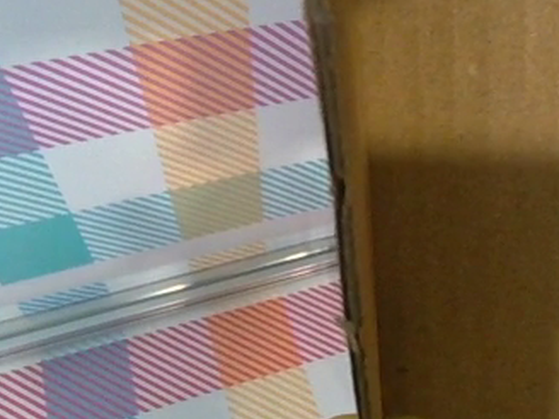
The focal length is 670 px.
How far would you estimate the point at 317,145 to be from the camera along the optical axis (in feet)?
2.10

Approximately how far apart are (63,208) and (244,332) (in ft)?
0.80

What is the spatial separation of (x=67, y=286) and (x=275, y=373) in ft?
0.77

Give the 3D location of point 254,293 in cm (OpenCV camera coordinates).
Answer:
(-2.6, 9.6, 77.6)

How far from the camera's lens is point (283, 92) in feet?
1.88

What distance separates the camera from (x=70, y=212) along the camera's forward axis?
62.9 cm

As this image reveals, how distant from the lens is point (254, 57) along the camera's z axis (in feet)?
1.75

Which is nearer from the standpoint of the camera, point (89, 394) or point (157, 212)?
point (157, 212)

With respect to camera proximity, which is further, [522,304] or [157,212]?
[157,212]

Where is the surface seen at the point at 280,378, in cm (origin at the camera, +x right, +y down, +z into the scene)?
(0.2, 18.1, 72.2)

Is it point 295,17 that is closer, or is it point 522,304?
point 522,304

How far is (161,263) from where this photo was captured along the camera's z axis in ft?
2.40

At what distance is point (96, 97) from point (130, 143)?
0.06 meters

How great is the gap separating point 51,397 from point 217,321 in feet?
0.60

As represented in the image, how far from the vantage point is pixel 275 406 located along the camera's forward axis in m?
0.70

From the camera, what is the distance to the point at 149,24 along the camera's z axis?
1.592ft

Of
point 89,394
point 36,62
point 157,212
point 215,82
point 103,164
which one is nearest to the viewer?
point 36,62

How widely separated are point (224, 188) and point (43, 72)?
0.21 m

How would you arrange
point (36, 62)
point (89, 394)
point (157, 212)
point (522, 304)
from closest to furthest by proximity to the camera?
1. point (522, 304)
2. point (36, 62)
3. point (157, 212)
4. point (89, 394)

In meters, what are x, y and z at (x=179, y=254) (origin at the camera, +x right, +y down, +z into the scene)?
(-0.103, 0.048, 0.730)

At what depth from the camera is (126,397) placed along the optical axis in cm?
71.7

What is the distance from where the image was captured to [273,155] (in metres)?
0.64

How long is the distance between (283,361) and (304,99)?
11.83 inches
